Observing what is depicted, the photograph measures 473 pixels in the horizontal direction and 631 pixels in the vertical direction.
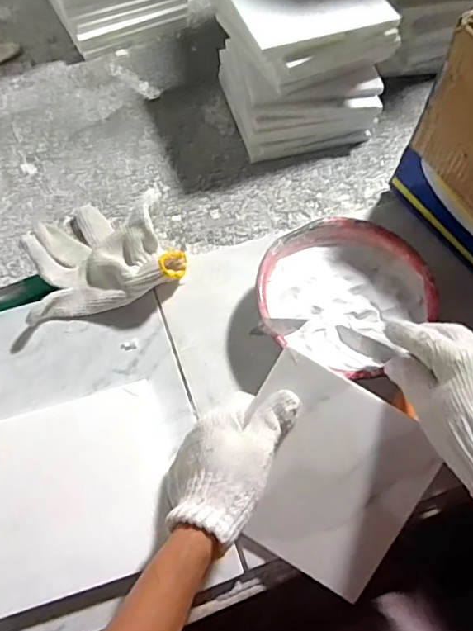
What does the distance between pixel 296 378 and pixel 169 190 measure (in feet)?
0.982

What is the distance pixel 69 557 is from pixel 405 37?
69.9cm

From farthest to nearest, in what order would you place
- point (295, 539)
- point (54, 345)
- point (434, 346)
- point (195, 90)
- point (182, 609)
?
point (195, 90) → point (54, 345) → point (295, 539) → point (434, 346) → point (182, 609)

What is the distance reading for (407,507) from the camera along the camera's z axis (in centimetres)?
40.7

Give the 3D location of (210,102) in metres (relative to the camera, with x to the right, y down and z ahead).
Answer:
(-0.032, -0.274, 0.689)

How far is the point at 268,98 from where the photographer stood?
59.2cm

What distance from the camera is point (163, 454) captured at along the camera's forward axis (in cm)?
47.3

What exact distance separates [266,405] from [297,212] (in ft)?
0.903

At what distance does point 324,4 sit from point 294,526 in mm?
516

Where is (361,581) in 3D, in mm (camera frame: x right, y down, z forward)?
(100, 214, 412)

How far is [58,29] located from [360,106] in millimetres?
426

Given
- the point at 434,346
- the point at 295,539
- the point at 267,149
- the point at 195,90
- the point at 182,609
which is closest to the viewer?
the point at 182,609

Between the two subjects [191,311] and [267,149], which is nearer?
[191,311]

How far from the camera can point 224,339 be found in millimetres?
518

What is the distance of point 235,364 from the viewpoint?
51.2 centimetres

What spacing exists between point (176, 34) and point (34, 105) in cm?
21.7

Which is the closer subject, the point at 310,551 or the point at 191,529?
the point at 191,529

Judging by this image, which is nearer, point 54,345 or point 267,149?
point 54,345

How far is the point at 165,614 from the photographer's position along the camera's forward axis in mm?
330

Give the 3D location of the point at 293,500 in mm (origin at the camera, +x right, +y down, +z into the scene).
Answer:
(46, 150, 420)

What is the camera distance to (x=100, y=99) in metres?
0.683

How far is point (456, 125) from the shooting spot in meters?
0.475

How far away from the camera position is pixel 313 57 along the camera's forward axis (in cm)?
53.7
